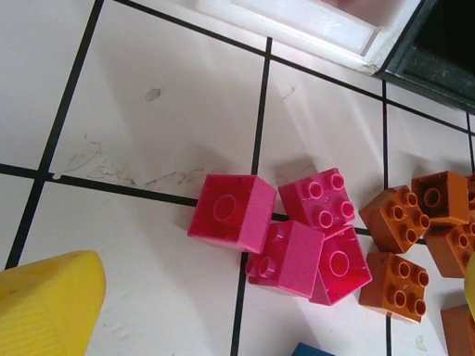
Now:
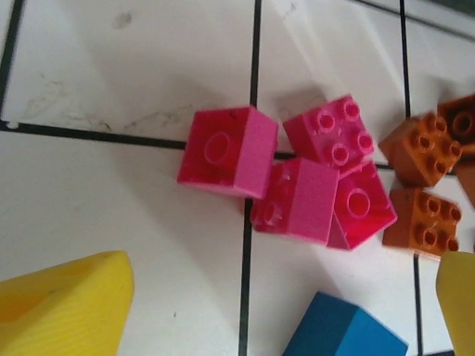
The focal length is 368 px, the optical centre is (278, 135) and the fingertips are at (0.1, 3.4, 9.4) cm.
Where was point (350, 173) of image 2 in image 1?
[333, 236]
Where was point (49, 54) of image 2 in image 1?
[92, 118]
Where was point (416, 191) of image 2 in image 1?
[389, 255]
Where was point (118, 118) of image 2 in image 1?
[141, 175]
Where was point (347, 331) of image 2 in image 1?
out of view
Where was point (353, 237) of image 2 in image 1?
[334, 294]
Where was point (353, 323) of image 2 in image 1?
out of view
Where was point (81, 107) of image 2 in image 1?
[112, 164]
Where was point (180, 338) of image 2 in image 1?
out of view
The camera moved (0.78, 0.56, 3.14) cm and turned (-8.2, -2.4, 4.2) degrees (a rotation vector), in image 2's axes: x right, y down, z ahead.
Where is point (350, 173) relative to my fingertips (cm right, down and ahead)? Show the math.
Match in image 1: (333, 236)
Lens distortion: small
Corrected for the turn = (333, 236) rotated by (8.2, 2.4, -4.2) degrees = (352, 177)
Shift in y = 177 − 173 = 4 px, too small to triangulate
Depth by eye ≈ 17.0 cm
Right of the camera = (x − centre x) × depth / focal length = (350 − 278) × 17.0 / 368 = 3.3 cm
Down from the camera = (y − centre y) × depth / focal length = (173 − 135) × 17.0 / 368 = 1.8 cm
Offset = (right, down, depth) − fingertips = (3.3, 1.8, 17.0) − (0.1, 3.4, 9.4) = (3.2, -1.6, 7.6) cm
If I closed now, would that point be between the fingertips? no
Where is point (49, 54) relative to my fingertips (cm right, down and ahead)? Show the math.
Match in image 1: (92, 118)
Lens distortion: small
Corrected for the turn = (92, 118) rotated by (8.2, 2.4, -4.2) degrees = (106, 79)
Shift in x = 106 − 49 = 57 px
Pixels from centre = 106 − 278 = -172 px
Depth = (focal length × move right − pixels from centre × move ahead) / shift = (368 × 0.78 − (-172) × 3.14) / 57 = (287.04 − (-540.08)) / 57 = 827.12 / 57 = 14.5 cm
Right of the camera = (x − centre x) × depth / focal length = (49 − 278) × 14.5 / 368 = -9.0 cm
Down from the camera = (y − centre y) × depth / focal length = (54 − 135) × 14.5 / 368 = -3.2 cm
Offset = (right, down, depth) − fingertips = (-9.0, -3.2, 14.5) − (0.1, 3.4, 9.4) = (-9.1, -6.6, 5.1) cm
If I closed now, would that point be between the fingertips? no
